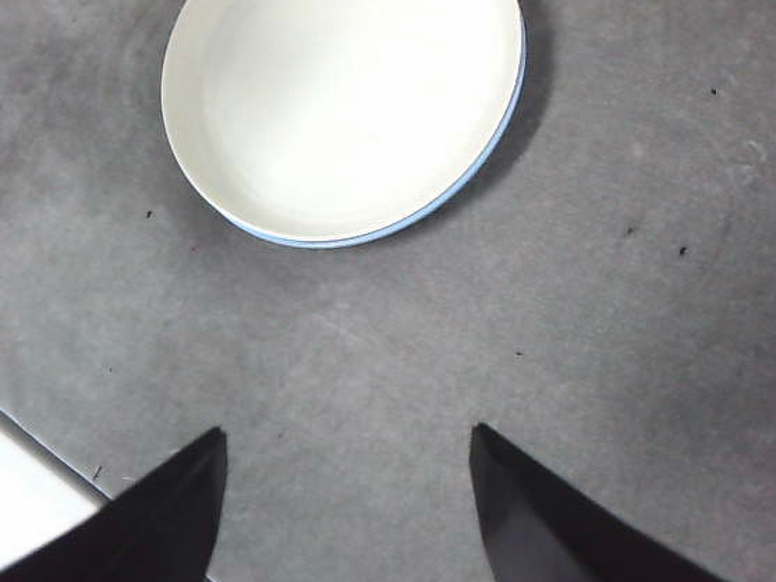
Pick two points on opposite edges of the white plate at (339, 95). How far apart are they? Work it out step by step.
Physical size ≈ 20.0 cm
Edges: (162, 105), (513, 105)
Size in the image = 513 - 162 = 351 px
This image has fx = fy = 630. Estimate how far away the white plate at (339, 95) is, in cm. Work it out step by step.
Distance from the camera = focal length * physical size / size in the image = 630 * 20.0 / 351 = 35.9 cm
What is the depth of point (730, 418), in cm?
27.0
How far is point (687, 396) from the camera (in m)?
0.276
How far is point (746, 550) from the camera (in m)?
0.257
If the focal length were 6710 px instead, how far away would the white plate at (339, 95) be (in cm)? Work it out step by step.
Distance from the camera = focal length * physical size / size in the image = 6710 * 20.0 / 351 = 382.3 cm
